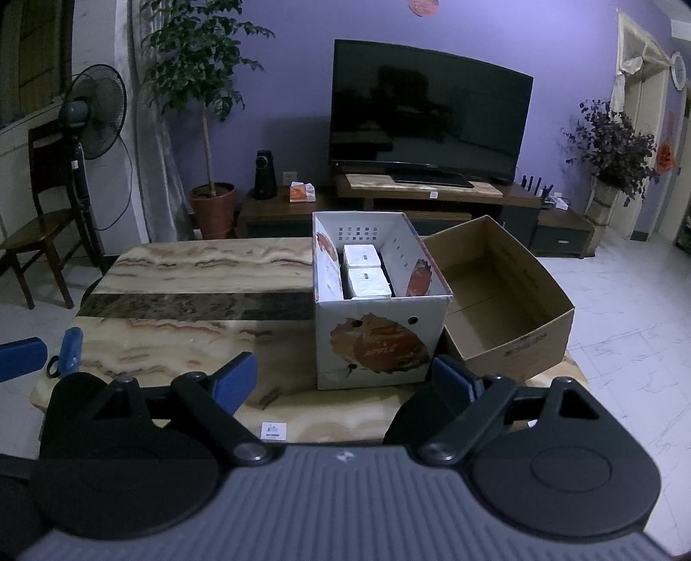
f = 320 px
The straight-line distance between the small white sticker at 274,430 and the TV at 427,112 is 1.533 metres.
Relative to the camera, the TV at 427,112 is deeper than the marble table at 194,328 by 0.742 metres.
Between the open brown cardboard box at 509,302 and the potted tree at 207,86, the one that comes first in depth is the open brown cardboard box.
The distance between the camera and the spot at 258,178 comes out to 1.592 metres.
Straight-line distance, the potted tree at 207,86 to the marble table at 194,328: 1.086 metres.
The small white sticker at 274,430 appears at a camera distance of 0.498 metres.
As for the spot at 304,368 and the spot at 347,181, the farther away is the spot at 347,181.
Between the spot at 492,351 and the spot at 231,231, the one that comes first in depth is the spot at 492,351.
